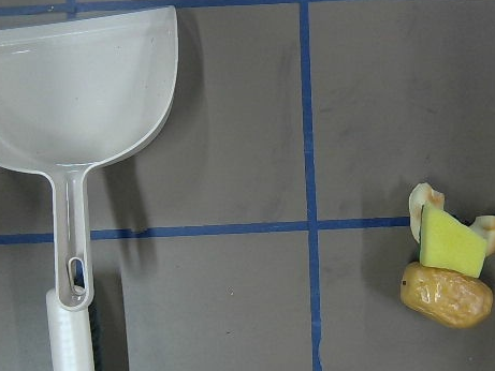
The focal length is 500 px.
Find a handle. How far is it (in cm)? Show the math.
Position in the image: (72, 225)
Endpoints: (55, 241), (89, 239)
Apparent span = √((89 - 55)² + (241 - 239)²) = 34 px
True span ≈ 3.1 cm
Distance = focal length · true span / apparent span = 500 · 3.1 / 34 = 45.6 cm
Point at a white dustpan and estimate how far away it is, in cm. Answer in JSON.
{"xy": [60, 100], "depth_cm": 51.6}
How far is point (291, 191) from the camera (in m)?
0.522
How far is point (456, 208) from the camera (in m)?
0.524
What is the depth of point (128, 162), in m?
0.521
